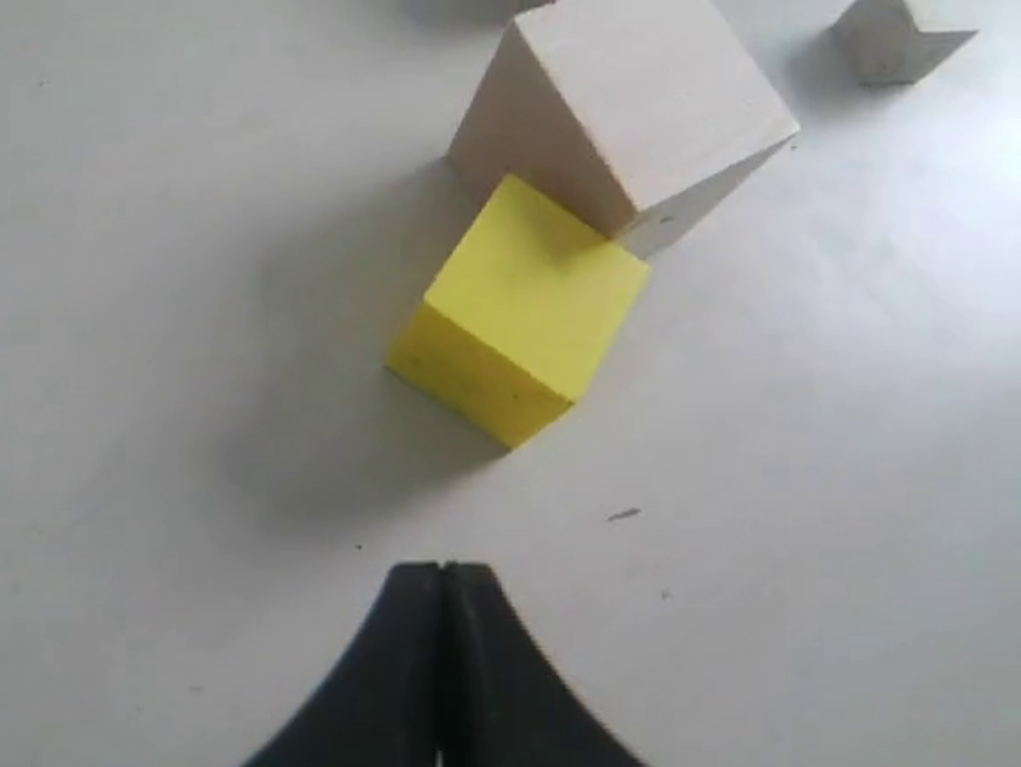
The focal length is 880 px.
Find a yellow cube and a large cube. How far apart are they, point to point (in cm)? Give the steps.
Yellow cube: at (505, 341), depth ≈ 28.1 cm
Large cube: at (630, 107), depth ≈ 29.7 cm
Difference across the image ≈ 9.0 cm
Depth difference = 29.7 - 28.1 = 1.6 cm
Straight-line distance = √(difference across the image² + depth difference²) = √(9.0² + 1.6²) = 9.1 cm
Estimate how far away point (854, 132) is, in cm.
43.5
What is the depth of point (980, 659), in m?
0.36
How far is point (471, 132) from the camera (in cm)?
34.4
